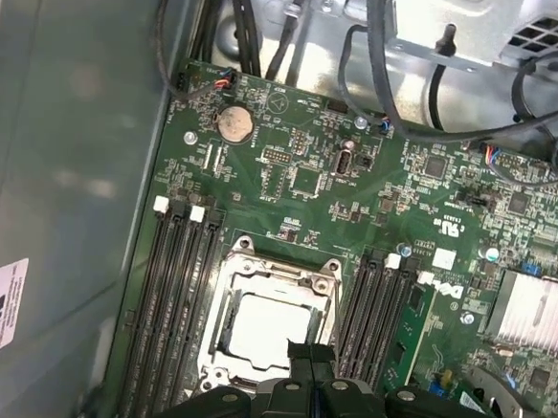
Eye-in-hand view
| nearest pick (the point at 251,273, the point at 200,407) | the point at 200,407 |
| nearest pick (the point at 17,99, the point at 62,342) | the point at 17,99 |
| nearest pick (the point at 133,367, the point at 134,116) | the point at 134,116 |
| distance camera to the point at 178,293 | 23.0 centimetres |
